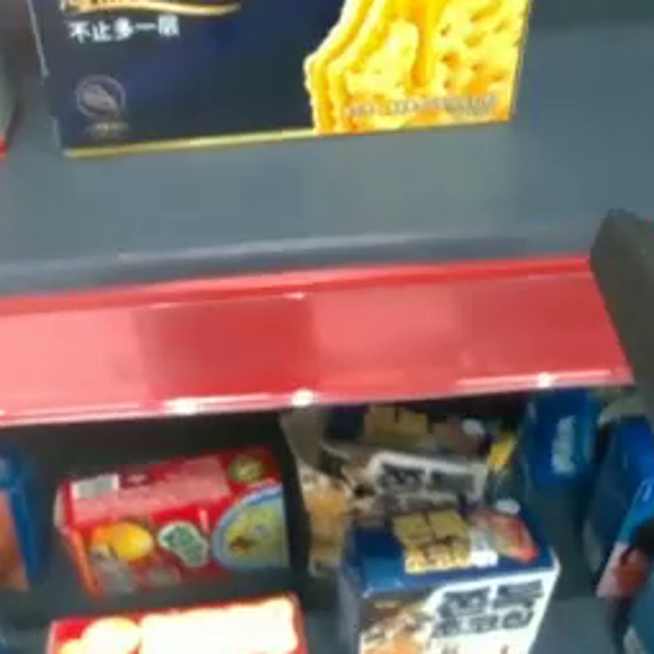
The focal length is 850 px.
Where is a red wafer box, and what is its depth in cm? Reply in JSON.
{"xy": [167, 524], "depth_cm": 57.6}
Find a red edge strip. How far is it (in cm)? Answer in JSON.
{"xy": [447, 329], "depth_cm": 24.9}
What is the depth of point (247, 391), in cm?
25.4
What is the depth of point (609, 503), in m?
0.556
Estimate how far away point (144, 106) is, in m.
0.287
